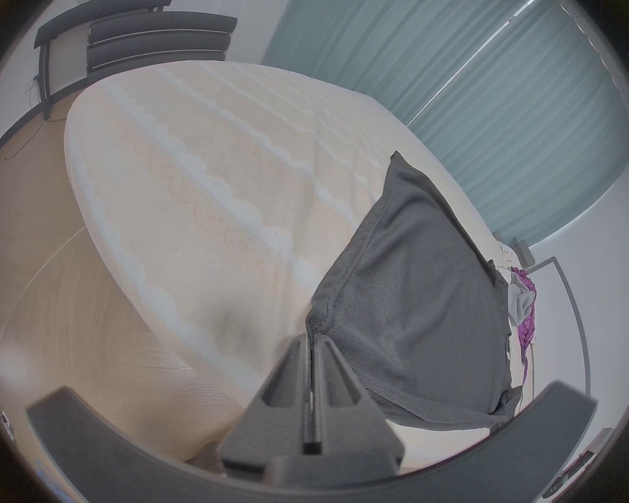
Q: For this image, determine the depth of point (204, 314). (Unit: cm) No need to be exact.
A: around 8cm
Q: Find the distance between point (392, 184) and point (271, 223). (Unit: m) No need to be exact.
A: around 0.22m
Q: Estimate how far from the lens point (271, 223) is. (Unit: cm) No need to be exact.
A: around 12cm
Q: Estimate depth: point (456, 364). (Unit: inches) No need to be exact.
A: around 6in
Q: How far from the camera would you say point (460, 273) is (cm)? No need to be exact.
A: around 25cm
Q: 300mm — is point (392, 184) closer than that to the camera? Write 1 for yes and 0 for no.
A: 1
